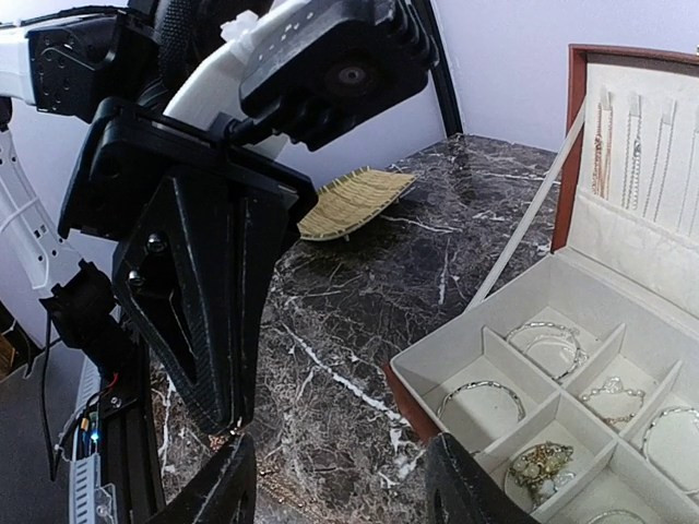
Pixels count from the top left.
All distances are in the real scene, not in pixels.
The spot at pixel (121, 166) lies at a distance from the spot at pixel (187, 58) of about 7.7cm.
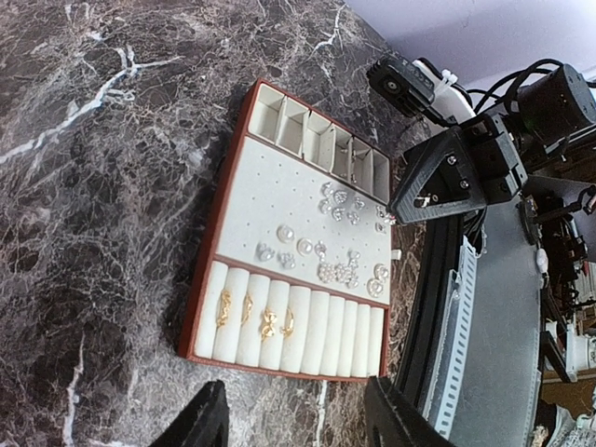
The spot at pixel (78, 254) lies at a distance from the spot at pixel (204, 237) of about 7.8cm.
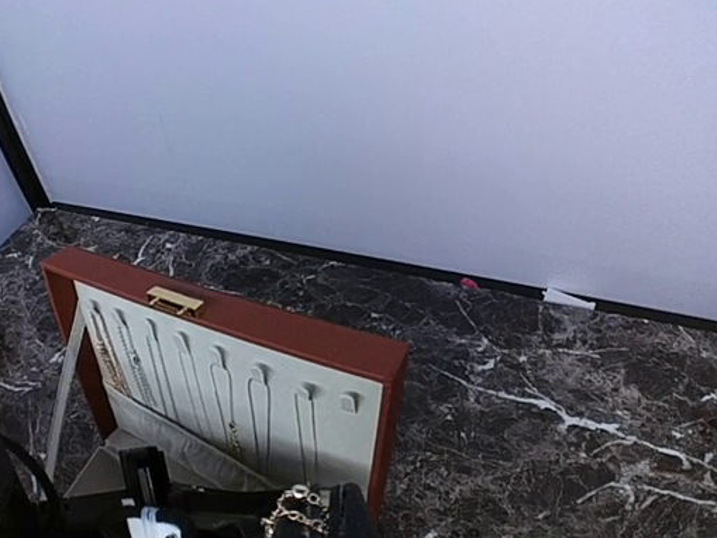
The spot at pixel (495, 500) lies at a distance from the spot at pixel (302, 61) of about 44.0cm.
